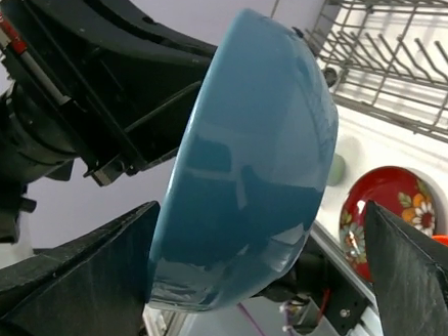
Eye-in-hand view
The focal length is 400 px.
1. Which way along the image's horizontal axis does the red floral-patterned bowl at [394, 187] need to go to meet the blue bowl at [239, 208]? Reply with left or right.
Options: right | left
left
2. Would you say the red floral-patterned bowl at [394, 187] is closer to the viewer than the blue bowl at [239, 208], or farther from the viewer?
Options: closer | farther
farther
